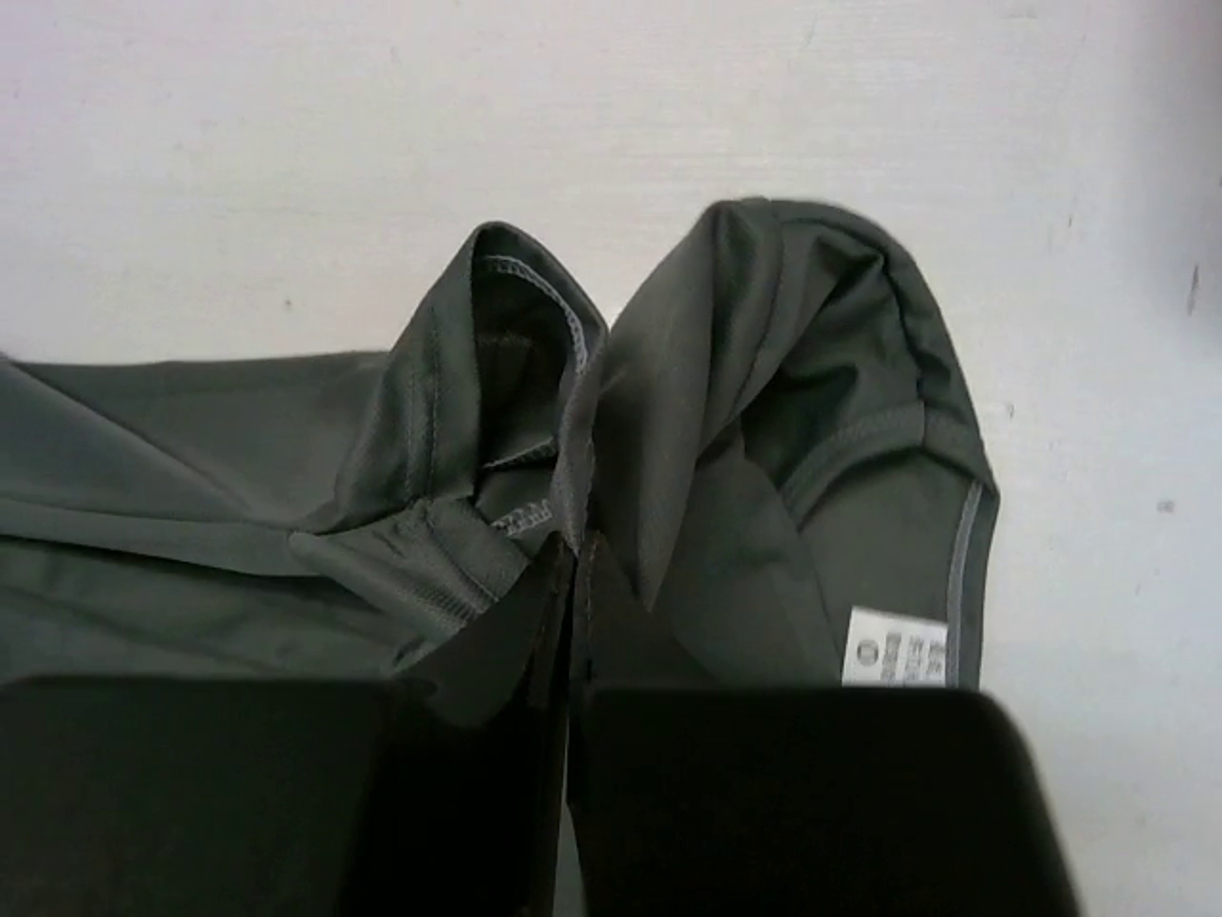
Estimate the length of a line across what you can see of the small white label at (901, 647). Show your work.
Physical span ≈ 2.9 cm
Edge pixels: (848, 645), (945, 650)
Span in the image = √((945 − 848)² + (650 − 645)²) = 97 px
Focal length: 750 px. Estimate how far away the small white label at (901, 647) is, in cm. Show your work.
Depth = focal length × physical span ÷ span in the image = 750 × 2.9 ÷ 97 = 22.4 cm
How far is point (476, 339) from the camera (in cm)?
20.5
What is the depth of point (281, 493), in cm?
28.7
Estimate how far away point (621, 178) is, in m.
0.28
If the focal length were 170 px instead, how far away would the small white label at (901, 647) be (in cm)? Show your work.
Depth = focal length × physical span ÷ span in the image = 170 × 2.9 ÷ 97 = 5.1 cm
